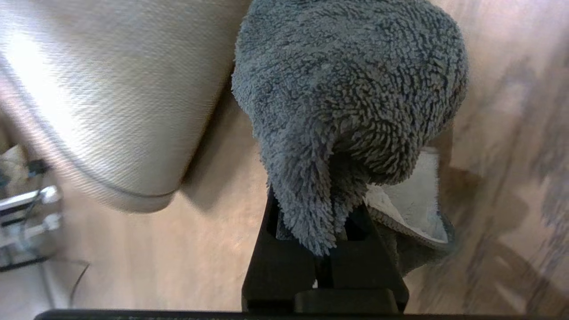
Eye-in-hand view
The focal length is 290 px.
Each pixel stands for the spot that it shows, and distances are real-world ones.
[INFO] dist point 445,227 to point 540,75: 10.0 cm
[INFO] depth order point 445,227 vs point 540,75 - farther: point 445,227
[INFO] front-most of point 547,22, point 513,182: point 547,22
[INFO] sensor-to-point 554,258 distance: 16.4 cm
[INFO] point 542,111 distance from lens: 15.3 cm
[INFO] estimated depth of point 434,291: 21.5 cm
